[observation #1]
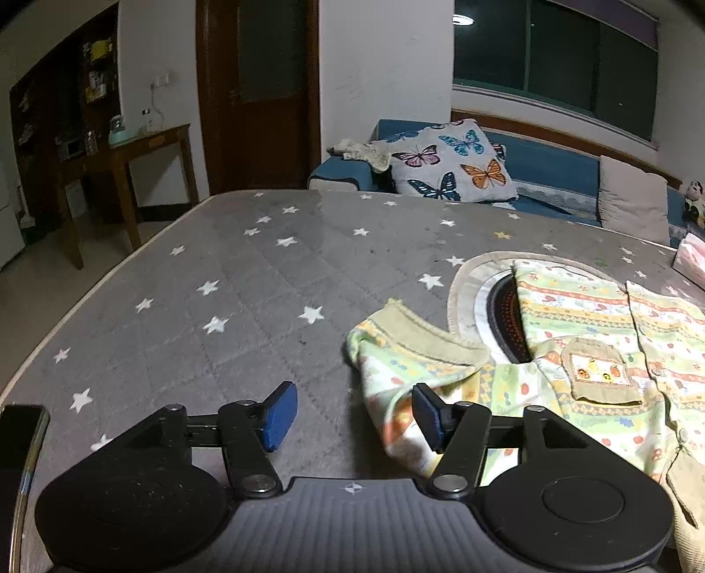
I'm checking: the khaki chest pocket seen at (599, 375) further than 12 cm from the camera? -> yes
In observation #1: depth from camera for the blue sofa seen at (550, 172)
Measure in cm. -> about 156.8 cm
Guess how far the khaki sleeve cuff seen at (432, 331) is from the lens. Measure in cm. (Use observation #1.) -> about 25.7 cm
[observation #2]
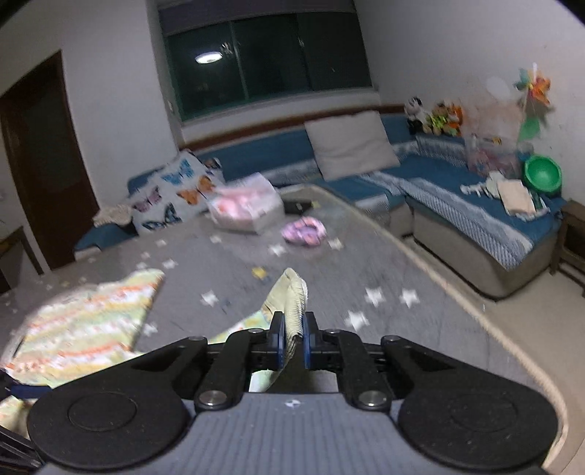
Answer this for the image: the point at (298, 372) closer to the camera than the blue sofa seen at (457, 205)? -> yes
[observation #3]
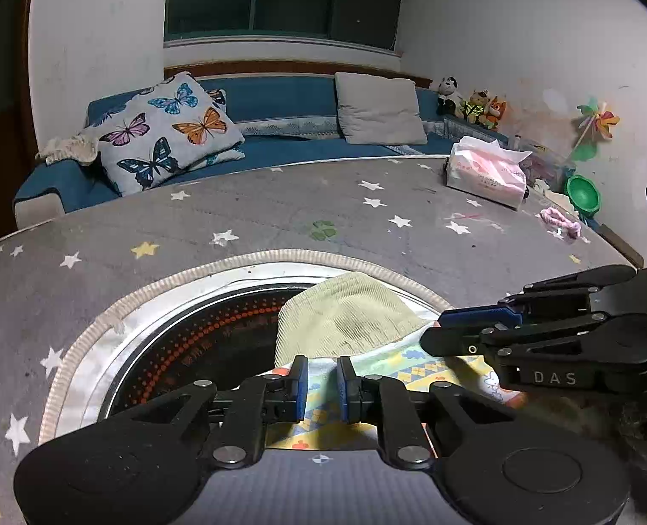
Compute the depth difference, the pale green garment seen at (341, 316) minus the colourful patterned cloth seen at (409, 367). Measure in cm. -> about 3.5 cm
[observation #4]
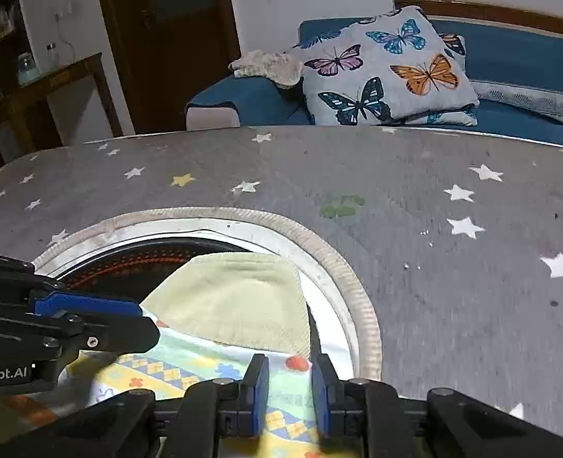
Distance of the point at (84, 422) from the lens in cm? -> about 6.9 cm
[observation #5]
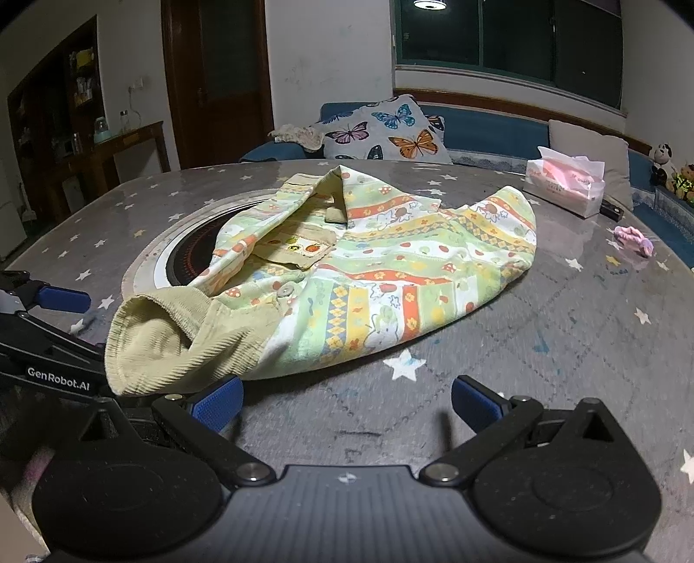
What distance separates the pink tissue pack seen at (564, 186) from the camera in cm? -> about 39.1 cm
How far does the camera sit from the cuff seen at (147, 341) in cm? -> about 14.5 cm
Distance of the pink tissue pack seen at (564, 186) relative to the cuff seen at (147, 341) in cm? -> about 53.9 cm
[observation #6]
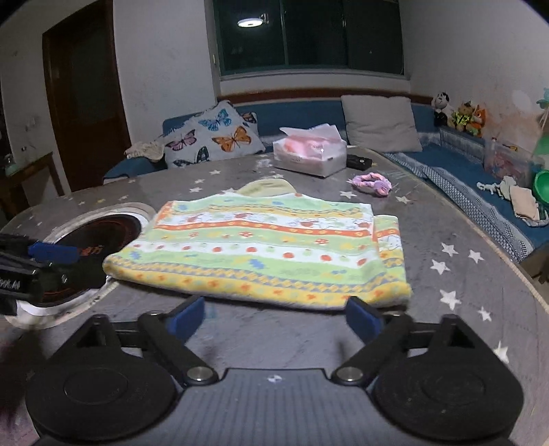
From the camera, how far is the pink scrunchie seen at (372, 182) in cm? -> about 37.4 cm
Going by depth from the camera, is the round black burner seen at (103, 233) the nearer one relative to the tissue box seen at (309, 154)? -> yes
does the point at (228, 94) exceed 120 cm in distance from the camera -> yes
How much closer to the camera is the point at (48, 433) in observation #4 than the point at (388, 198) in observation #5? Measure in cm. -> 27.4 cm
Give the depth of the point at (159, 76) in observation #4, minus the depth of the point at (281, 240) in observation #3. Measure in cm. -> 196.8 cm
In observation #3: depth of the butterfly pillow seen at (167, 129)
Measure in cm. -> about 112.1 cm
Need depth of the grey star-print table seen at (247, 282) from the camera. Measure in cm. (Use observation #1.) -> about 33.9 cm
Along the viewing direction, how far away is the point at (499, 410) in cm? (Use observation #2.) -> about 4.0 cm
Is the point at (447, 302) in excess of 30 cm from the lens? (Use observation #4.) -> no
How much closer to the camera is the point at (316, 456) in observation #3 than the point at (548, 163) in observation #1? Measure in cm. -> 149.1 cm
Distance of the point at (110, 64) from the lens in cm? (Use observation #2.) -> about 134.8 cm
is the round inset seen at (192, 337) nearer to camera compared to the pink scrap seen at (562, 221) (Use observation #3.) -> yes
